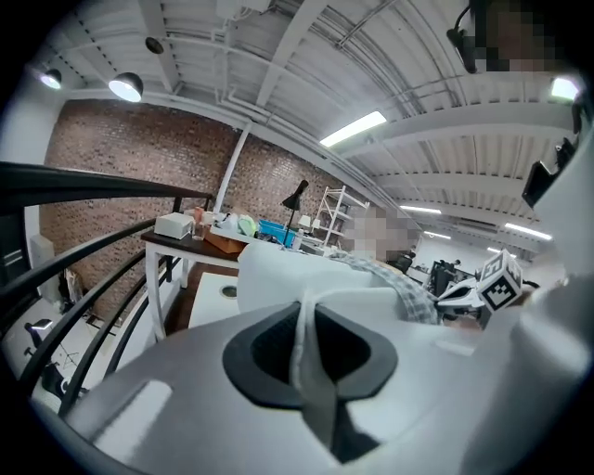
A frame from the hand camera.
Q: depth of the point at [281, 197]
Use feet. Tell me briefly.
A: Roughly 9.7 ft.
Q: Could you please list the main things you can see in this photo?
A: Brick wall, table, lamp, shelves, railing, ceiling lights, person, gripper
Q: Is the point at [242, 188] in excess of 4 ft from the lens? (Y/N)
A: Y.
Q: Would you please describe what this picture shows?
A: A fisheye view from a gripper shows a bright indoor workspace with a cluttered table, a person nearby, and exposed beams and pipes overhead.
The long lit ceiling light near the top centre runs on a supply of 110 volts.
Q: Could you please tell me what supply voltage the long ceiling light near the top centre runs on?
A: It runs on a supply of 110 volts.
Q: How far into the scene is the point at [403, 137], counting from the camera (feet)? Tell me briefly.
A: About 4.9 ft from the camera.
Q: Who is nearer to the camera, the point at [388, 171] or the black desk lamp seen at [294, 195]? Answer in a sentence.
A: It's the black desk lamp seen at [294, 195].
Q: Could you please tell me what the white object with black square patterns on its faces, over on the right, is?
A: It is a cube covered with black-and-white fiducial markers.
